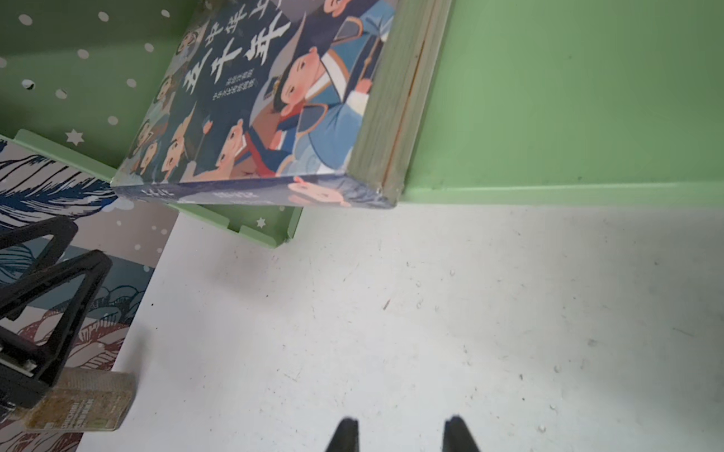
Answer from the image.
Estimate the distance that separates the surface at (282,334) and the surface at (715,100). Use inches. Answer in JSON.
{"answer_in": 12.9}
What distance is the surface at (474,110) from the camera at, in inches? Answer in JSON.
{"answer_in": 4.8}
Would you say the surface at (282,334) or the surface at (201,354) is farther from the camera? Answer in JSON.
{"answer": "surface at (201,354)"}
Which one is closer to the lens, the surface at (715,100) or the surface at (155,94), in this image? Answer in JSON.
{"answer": "surface at (715,100)"}
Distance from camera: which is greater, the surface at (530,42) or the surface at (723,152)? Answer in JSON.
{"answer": "surface at (530,42)"}
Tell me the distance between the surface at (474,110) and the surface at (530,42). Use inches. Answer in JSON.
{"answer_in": 1.0}
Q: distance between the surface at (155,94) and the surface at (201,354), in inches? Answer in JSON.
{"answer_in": 9.9}
